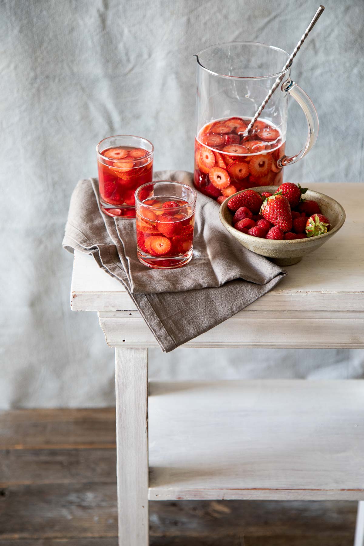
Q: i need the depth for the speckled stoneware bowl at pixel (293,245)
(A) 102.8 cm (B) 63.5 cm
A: A
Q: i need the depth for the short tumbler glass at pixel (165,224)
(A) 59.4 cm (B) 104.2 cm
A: B
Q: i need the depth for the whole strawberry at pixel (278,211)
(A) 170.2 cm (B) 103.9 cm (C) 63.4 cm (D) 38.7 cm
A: B
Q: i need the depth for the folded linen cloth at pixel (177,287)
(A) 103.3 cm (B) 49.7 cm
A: A
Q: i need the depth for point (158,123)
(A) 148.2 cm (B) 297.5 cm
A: A
